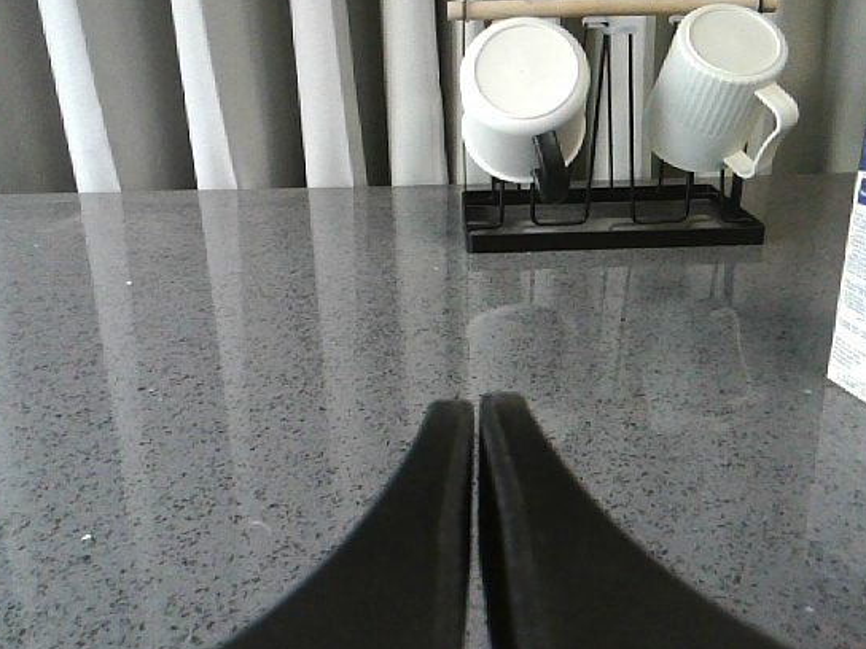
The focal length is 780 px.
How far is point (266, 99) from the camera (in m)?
0.77
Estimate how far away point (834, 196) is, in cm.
71.9
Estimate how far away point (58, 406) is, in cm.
37.9
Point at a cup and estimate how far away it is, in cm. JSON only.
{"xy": [717, 86], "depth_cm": 52.1}
